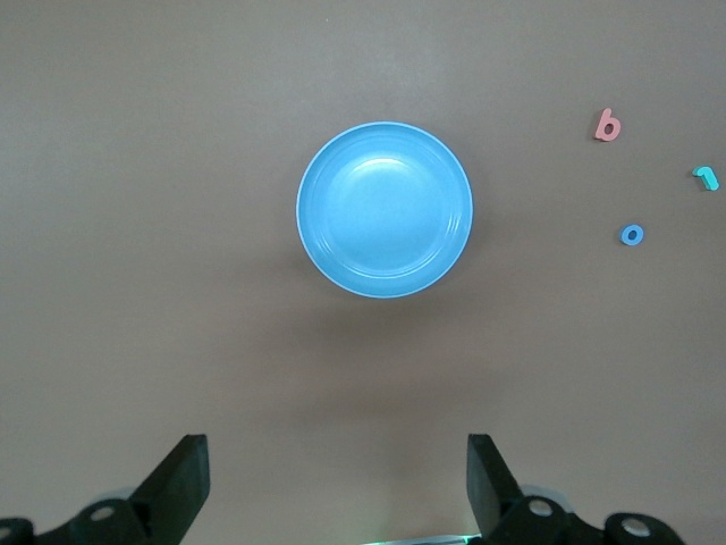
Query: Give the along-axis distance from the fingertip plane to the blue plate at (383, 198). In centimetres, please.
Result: 35.5 centimetres
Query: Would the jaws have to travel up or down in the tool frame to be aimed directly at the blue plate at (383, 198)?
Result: up
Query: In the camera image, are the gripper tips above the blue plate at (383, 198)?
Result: no
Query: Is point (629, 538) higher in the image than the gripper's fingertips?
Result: no
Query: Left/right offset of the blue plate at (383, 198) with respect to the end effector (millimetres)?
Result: 30 millimetres right
